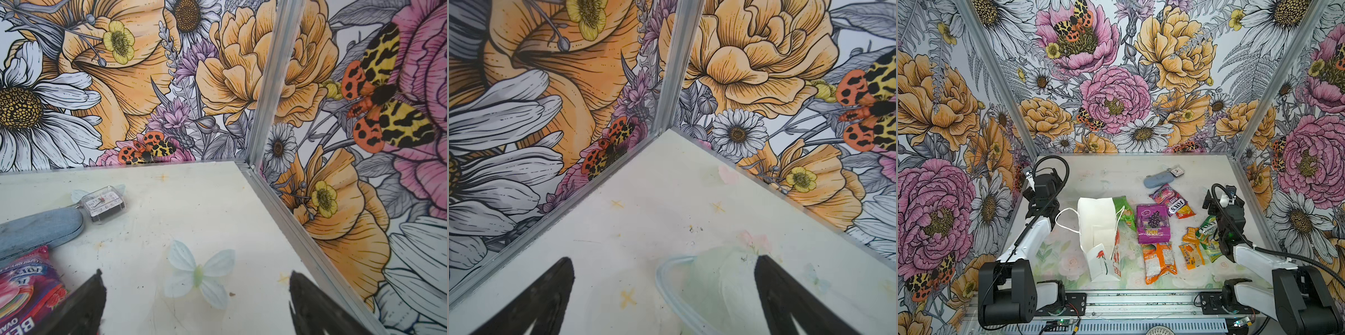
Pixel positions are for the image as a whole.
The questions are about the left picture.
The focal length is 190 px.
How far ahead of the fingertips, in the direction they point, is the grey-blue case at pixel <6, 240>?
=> 13.2 cm
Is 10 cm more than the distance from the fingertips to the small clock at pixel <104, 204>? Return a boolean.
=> false
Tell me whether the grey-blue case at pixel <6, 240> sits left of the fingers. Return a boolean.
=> true
